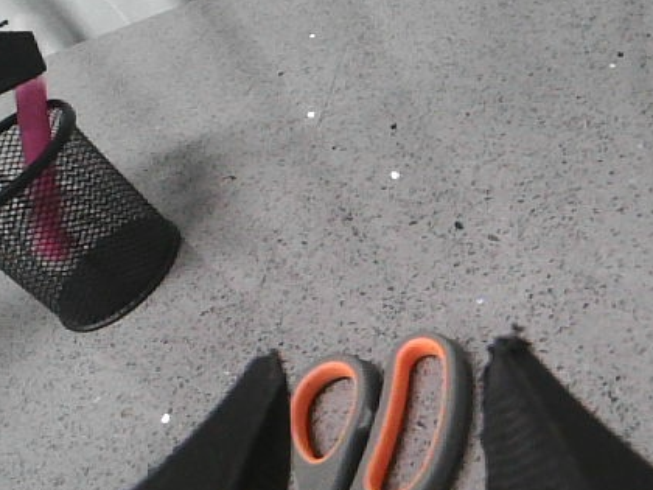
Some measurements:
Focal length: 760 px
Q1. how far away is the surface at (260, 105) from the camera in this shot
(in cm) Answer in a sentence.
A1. I'd say 51.9 cm.

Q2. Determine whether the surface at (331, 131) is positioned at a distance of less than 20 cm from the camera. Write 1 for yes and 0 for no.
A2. 0

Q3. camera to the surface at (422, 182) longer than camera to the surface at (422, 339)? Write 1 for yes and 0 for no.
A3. 1

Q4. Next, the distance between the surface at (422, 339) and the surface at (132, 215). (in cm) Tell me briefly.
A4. About 19.3 cm, straight-line.

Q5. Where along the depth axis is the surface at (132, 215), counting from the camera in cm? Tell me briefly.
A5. 42.1 cm, roughly.

